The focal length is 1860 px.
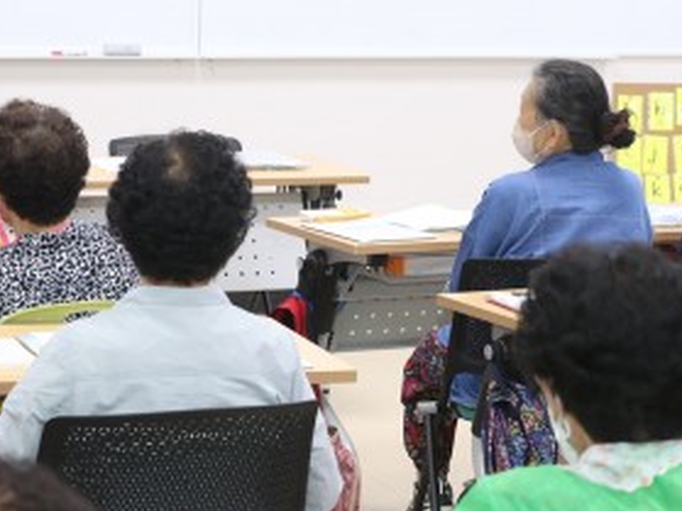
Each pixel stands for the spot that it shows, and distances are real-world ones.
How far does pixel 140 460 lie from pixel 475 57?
570cm

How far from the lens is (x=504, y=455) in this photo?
421 centimetres

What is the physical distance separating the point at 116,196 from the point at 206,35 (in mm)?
4842

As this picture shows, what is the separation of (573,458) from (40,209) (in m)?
1.89

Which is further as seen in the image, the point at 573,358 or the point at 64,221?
the point at 64,221

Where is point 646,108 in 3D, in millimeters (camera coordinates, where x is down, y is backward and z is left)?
(-669, -8550, -1393)

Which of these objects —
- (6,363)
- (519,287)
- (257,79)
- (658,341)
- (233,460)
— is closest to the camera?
(658,341)

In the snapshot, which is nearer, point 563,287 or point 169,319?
point 563,287

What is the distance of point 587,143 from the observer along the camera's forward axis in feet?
14.9

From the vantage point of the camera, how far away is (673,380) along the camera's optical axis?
1906 millimetres

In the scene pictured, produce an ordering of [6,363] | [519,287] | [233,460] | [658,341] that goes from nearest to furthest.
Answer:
1. [658,341]
2. [233,460]
3. [6,363]
4. [519,287]

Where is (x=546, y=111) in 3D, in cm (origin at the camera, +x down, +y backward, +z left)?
(-35, -453, -50)

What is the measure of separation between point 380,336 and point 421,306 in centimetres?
15

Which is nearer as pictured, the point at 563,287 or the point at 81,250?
the point at 563,287

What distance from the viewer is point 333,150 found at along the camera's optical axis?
26.3ft

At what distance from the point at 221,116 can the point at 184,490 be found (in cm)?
512

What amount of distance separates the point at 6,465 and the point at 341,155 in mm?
6497

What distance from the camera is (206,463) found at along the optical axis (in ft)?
8.87

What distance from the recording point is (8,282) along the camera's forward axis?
3640 millimetres

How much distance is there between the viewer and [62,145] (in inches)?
142

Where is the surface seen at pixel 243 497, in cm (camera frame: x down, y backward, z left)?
(36, -275, 14)

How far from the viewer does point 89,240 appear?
11.8 ft

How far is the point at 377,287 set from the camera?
5414 mm
